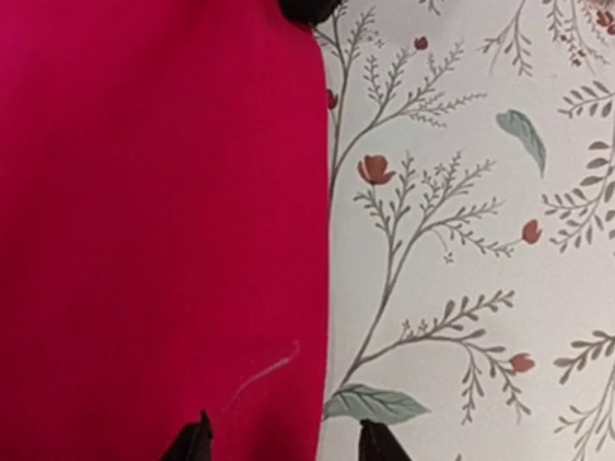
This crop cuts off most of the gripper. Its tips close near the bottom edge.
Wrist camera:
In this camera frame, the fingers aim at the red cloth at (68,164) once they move up.
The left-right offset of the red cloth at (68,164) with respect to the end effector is 7 cm to the left.
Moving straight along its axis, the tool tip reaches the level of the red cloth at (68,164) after 9 cm.
